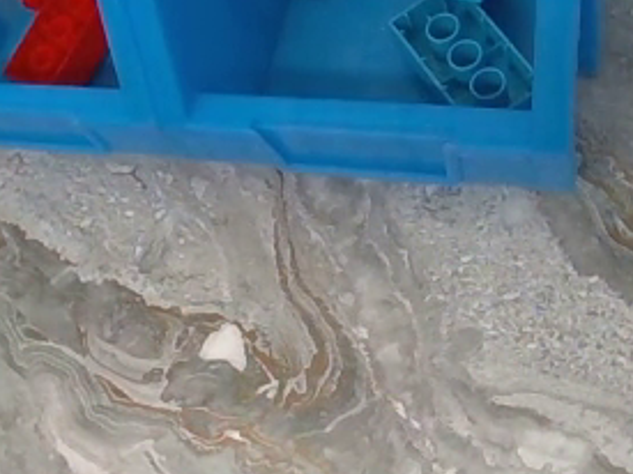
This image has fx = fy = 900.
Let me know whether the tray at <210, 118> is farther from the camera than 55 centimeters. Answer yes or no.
No

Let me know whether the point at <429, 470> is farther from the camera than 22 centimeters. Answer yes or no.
Yes

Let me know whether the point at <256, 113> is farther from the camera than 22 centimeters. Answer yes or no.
Yes

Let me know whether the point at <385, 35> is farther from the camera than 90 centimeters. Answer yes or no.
No

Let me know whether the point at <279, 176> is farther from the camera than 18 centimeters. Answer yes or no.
Yes

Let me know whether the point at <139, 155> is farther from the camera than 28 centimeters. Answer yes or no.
Yes

